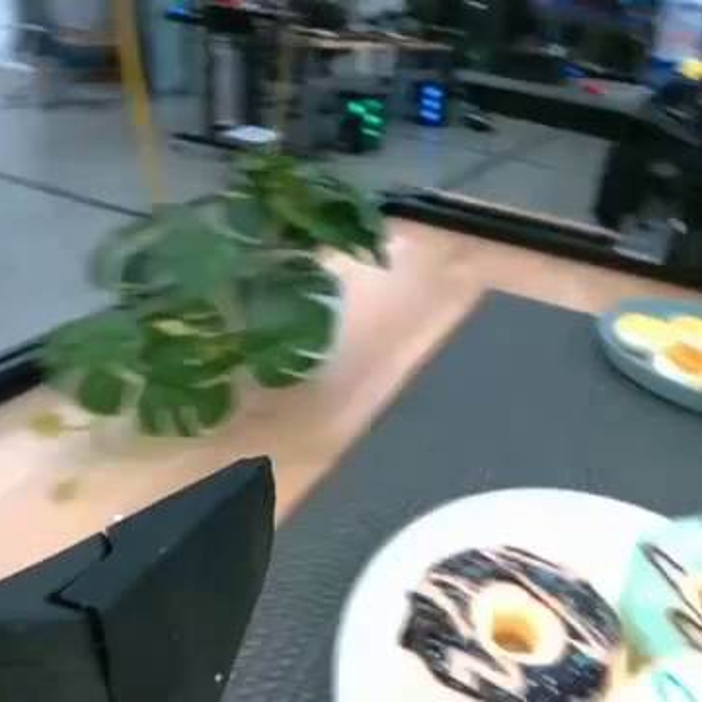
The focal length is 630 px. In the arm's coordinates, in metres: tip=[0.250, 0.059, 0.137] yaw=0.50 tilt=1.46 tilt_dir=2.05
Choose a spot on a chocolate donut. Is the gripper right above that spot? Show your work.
Chocolate donut: at (506, 615)
Where the gripper would land: below the image
Error right in the image: about 0.033 m
Error up in the image: about 0.075 m
Image right, in the arm's axes = (cos(yaw), sin(yaw)) = (cos(0.50), sin(0.50)) = (0.878, 0.479)
Image up, in the arm's axes = (-sin(yaw), cos(yaw)) = (-0.479, 0.878)
Move = error right * image right + error up * image up = 0.033 * (0.878, 0.479) + 0.075 * (-0.479, 0.878) = (-0.007, 0.082) m
New position = tip + move = (0.250, 0.059) + (-0.007, 0.082) = (0.243, 0.141) m
Distance to move = sqrt((-0.007)^2 + 0.082^2) = 0.082 m
Lined up (within 0.02 m)? 0.082 >= 0.02, so no
